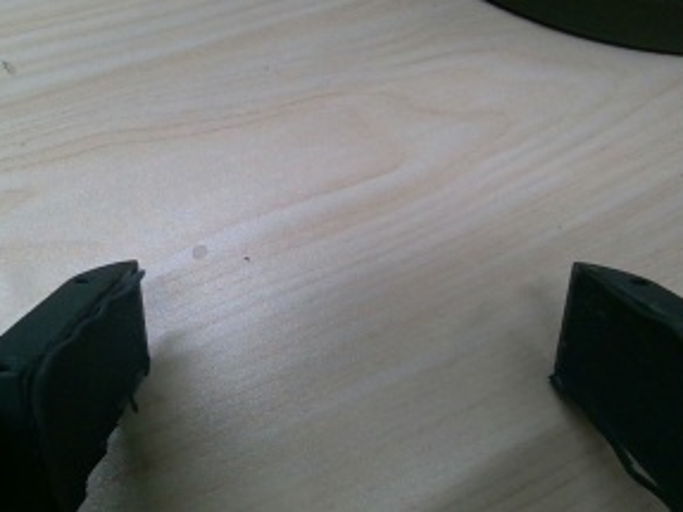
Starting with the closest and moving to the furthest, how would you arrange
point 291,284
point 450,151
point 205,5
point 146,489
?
1. point 146,489
2. point 291,284
3. point 450,151
4. point 205,5

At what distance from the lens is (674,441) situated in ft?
0.233

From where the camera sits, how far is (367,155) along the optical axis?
132 millimetres

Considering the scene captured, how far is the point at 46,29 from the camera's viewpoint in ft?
0.485

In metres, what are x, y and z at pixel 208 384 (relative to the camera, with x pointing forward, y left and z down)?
(0.102, 0.027, 0.026)

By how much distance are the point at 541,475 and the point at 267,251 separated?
0.071m

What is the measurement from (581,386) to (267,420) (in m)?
0.058

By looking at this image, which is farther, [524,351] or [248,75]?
[248,75]

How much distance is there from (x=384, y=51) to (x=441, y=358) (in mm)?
91

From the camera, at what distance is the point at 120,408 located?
0.250 feet

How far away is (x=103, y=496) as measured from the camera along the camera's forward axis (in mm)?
91

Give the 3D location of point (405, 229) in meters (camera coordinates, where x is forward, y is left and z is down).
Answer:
(0.122, -0.015, -0.006)

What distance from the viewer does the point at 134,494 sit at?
0.092 m

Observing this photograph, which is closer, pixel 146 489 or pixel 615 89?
pixel 146 489

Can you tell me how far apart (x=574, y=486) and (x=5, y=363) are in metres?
0.097

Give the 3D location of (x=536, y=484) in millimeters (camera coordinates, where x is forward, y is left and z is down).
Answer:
(97, -36, 43)

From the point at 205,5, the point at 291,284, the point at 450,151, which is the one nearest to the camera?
the point at 291,284

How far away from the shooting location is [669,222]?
12.7 cm

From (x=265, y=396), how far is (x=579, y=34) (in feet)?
0.447

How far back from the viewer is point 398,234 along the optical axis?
12.1 cm

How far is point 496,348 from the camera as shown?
0.359 feet

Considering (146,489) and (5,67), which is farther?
(5,67)

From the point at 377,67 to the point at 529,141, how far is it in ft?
0.151
